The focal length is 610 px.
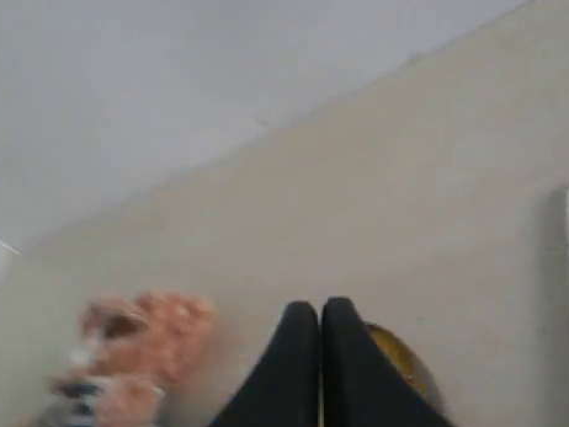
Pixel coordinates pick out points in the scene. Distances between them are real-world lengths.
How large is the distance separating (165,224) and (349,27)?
36.0 cm

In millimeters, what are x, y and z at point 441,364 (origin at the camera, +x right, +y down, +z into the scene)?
(108, 104, 421)

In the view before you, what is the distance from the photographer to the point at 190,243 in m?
0.752

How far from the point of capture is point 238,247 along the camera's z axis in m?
0.676

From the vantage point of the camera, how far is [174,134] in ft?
2.704

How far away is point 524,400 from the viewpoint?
1.220 feet

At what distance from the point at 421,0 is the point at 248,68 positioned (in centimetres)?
21.7

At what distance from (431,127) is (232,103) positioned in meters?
0.275

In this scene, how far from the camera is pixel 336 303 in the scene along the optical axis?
0.369ft

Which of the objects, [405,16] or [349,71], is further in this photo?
[349,71]

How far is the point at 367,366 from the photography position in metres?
0.091

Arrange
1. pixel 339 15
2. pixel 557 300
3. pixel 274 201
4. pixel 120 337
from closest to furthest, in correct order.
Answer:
1. pixel 557 300
2. pixel 120 337
3. pixel 339 15
4. pixel 274 201

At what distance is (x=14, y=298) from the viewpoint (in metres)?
0.980

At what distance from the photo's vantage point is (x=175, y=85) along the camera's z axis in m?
0.757

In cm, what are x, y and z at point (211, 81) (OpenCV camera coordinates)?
(-9.0, -16.2, 74.3)

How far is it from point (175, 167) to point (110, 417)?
0.466 m

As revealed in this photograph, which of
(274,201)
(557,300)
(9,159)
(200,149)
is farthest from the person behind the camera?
(9,159)

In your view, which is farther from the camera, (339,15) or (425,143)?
(339,15)

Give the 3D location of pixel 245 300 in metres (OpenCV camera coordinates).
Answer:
(-0.038, 0.086, 0.604)

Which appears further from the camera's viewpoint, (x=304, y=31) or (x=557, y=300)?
(x=304, y=31)

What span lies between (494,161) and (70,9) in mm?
501

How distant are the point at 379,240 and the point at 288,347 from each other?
17.77 inches

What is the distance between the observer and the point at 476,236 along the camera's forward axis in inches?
18.61
